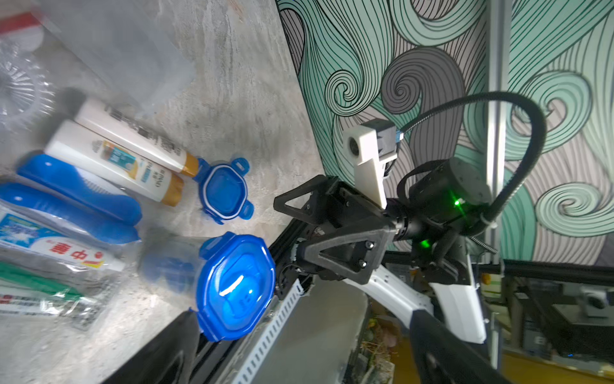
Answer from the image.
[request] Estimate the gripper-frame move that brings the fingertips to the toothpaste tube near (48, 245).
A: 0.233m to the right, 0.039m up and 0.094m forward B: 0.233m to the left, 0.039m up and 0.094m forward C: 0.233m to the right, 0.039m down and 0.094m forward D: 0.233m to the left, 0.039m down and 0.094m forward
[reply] D
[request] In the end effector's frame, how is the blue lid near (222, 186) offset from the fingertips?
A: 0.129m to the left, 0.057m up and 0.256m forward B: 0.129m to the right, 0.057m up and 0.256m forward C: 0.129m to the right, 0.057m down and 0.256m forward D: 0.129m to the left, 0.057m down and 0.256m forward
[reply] D
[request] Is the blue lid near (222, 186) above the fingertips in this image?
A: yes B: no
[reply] A
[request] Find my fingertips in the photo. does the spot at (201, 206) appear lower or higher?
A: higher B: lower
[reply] A
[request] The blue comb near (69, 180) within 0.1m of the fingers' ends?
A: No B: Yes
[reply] A
